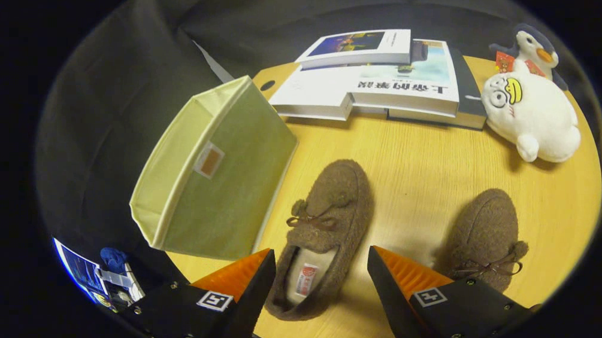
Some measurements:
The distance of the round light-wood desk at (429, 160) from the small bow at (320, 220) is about 18 cm.
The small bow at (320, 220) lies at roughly 20 cm from the camera.
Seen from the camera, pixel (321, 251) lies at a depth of 18 cm.
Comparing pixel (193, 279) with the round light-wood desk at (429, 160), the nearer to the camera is the round light-wood desk at (429, 160).
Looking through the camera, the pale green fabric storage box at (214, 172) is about 22 cm away.
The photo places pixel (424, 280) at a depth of 7 cm.
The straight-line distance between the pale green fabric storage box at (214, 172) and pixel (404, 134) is 28 cm.
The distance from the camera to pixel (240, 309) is 6 cm.
